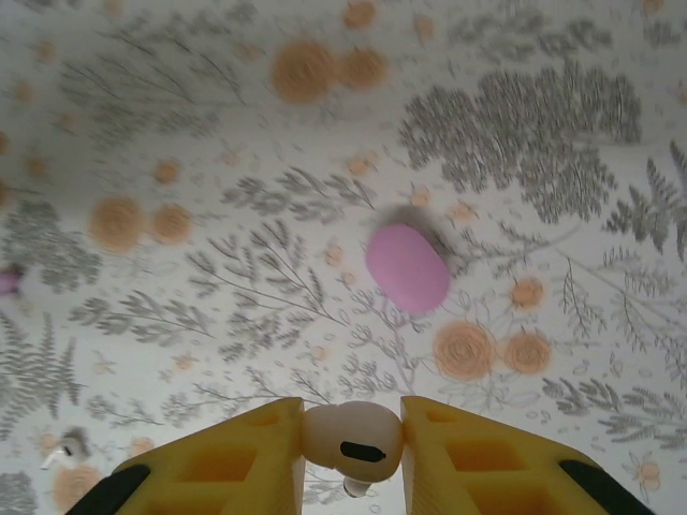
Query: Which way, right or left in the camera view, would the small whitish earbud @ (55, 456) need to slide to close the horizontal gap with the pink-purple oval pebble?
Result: right
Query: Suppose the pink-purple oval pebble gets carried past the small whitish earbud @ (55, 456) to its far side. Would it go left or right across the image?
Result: left
